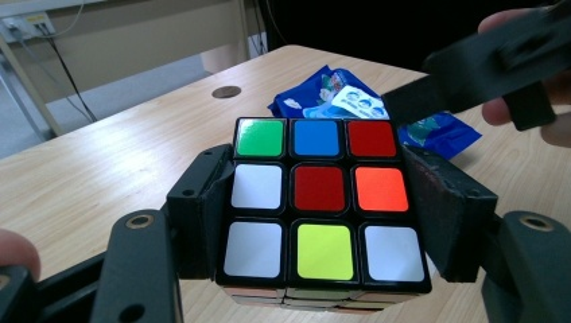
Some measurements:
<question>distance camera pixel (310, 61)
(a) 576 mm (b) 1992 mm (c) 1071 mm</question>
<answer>a</answer>
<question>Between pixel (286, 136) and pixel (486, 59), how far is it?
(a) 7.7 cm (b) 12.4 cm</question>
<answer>a</answer>
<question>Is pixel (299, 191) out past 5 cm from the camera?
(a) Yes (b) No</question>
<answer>a</answer>
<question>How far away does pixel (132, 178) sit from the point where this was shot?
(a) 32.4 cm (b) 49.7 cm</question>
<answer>a</answer>
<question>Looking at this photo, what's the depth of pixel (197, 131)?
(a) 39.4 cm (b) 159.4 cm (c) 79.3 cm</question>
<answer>a</answer>
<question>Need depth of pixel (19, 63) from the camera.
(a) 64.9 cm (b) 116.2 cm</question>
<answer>b</answer>
